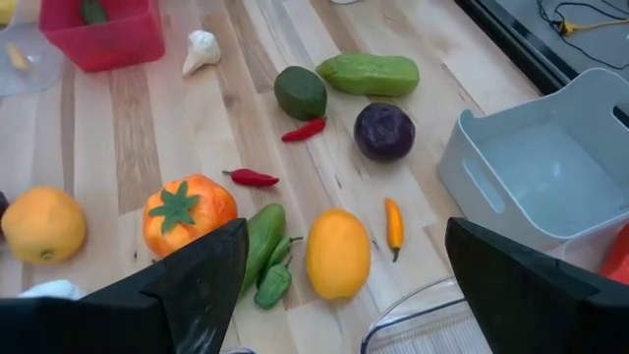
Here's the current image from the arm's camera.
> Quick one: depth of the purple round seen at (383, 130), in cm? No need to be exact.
32 cm.
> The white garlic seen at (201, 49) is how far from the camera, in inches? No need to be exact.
16 in.
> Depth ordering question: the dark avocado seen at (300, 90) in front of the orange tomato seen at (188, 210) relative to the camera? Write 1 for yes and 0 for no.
0
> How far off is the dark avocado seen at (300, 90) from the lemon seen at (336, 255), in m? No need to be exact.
0.20 m.
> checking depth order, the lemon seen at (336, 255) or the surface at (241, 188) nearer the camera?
The lemon seen at (336, 255).
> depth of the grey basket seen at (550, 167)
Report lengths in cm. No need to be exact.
36 cm.
